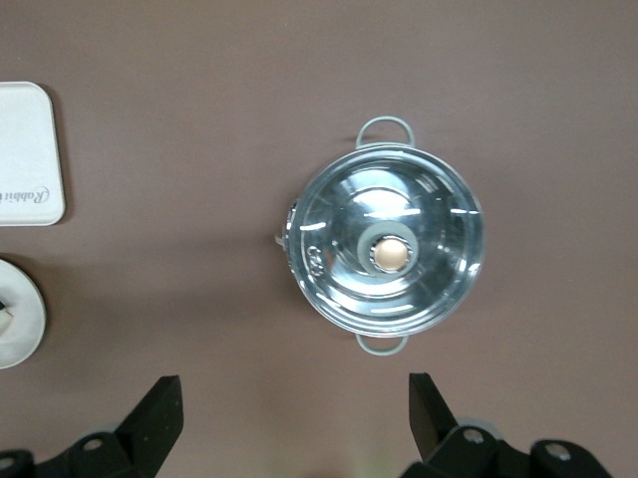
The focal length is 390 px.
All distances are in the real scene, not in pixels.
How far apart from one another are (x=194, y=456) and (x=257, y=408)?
15.4 cm

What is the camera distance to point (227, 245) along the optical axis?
62.0cm

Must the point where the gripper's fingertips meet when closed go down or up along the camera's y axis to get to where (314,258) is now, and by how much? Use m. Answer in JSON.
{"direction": "up", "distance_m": 0.036}

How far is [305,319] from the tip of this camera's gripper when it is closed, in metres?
0.478

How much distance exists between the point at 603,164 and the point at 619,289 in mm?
200

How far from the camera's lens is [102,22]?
56.7 cm

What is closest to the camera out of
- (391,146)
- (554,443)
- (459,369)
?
(554,443)

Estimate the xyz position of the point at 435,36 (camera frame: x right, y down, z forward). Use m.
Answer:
(0.164, -0.295, 0.551)

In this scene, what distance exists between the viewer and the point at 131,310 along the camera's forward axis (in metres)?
0.647

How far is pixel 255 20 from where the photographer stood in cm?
55.8

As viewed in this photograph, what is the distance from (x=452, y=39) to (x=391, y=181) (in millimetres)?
223

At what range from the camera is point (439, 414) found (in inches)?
4.59

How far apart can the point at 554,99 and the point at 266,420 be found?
691mm

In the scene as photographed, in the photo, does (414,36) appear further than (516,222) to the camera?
No

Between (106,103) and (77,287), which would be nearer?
(106,103)

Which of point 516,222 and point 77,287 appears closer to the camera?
point 516,222

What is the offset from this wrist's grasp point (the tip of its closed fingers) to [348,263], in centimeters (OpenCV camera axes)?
(5.0, -2.7, 39.4)

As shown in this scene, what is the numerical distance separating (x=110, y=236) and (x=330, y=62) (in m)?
0.444

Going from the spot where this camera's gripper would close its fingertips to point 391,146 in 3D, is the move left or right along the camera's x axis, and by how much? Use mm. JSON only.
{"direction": "right", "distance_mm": 95}

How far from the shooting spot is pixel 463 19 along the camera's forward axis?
54.6cm

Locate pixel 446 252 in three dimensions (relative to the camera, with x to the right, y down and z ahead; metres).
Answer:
(0.172, 0.016, 0.532)

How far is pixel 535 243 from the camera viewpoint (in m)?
0.598

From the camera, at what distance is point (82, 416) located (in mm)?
686

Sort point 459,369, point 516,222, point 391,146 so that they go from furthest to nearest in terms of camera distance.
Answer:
point 459,369 → point 516,222 → point 391,146

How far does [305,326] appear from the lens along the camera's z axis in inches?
25.15

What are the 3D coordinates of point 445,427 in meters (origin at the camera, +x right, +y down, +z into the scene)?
(0.037, 0.055, 0.113)

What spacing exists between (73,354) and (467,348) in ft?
2.210
